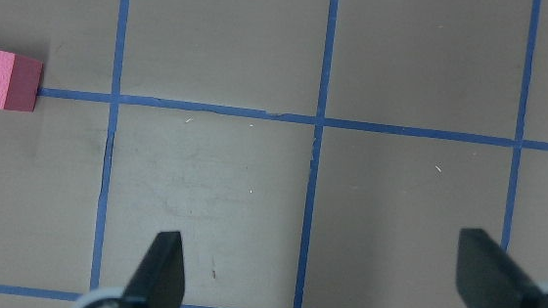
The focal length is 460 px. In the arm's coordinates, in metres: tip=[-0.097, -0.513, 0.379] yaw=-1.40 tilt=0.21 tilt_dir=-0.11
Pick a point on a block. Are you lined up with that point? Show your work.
Block: at (1, 78)
Spot straight below the gripper: (285, 160)
Gap right in the picture ≈ -0.292 m
Gap up in the picture ≈ 0.091 m
Picture right, in the arm's axes = (cos(yaw), sin(yaw)) = (cos(-1.40), sin(-1.40)) = (0.170, -0.985)
Picture up, in the arm's axes = (-sin(yaw), cos(yaw)) = (0.985, 0.170)
Move = gap right × picture right + gap up × picture up = -0.292 × (0.170, -0.985) + 0.091 × (0.985, 0.170) = (0.040, 0.303) m
Goal = tip + move = (-0.097, -0.513) + (0.040, 0.303) = (-0.057, -0.210) m
Distance to move = √(0.040² + 0.303²) = 0.306 m
Lined up (within 0.02 m)? 0.306 ≥ 0.02, so no
